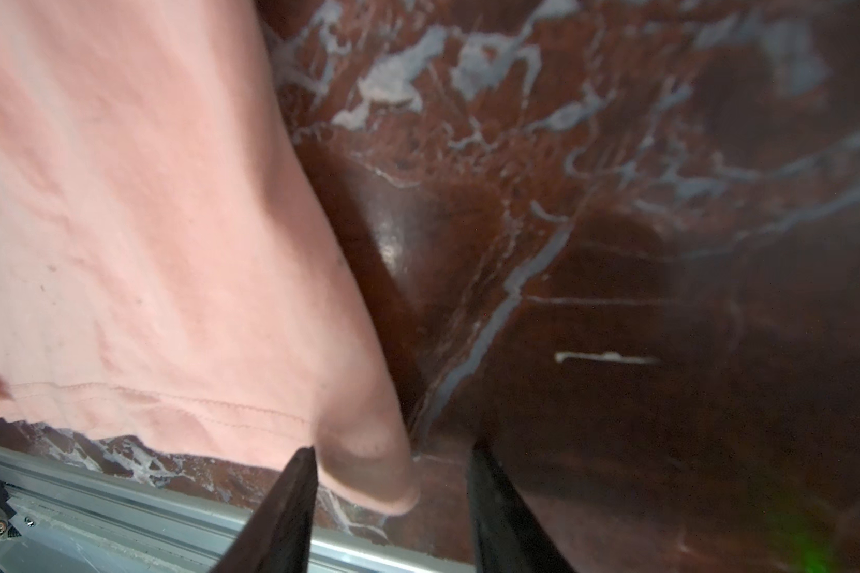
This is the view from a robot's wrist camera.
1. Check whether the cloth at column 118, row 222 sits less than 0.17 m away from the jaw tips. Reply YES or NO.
YES
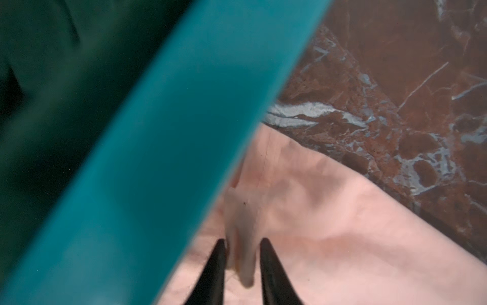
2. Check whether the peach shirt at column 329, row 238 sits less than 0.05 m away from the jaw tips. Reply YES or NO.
NO
